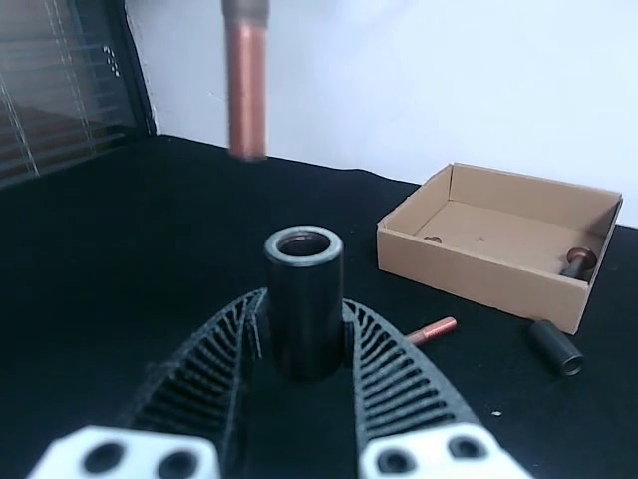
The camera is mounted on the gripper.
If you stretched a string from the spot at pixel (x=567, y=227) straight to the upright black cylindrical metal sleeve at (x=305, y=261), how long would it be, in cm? 37.5 centimeters
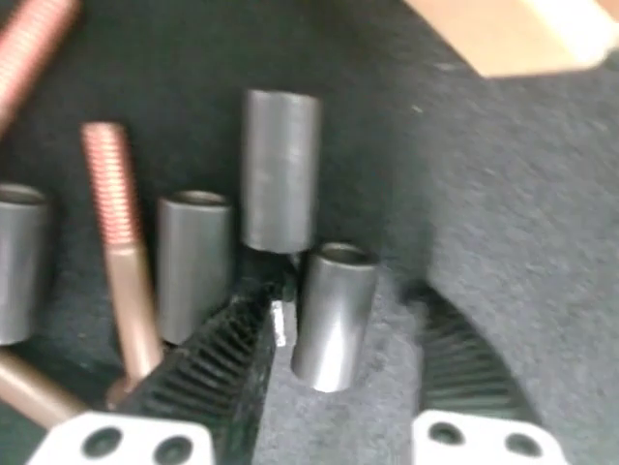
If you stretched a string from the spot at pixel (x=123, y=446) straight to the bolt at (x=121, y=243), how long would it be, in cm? 4.8 centimeters
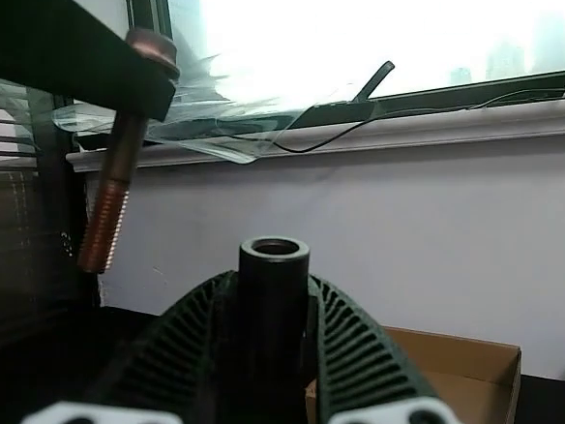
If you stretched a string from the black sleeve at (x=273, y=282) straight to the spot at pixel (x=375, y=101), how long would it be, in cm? 42.5 centimeters
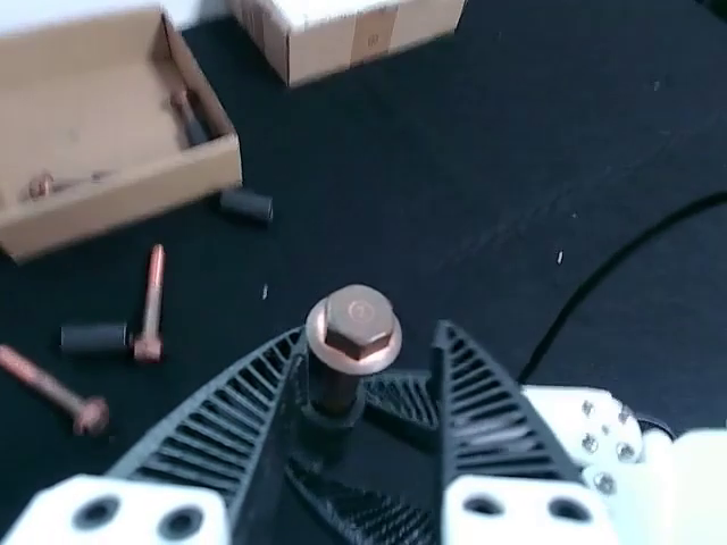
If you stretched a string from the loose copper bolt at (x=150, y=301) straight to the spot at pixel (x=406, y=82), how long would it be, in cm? 30.0 centimeters
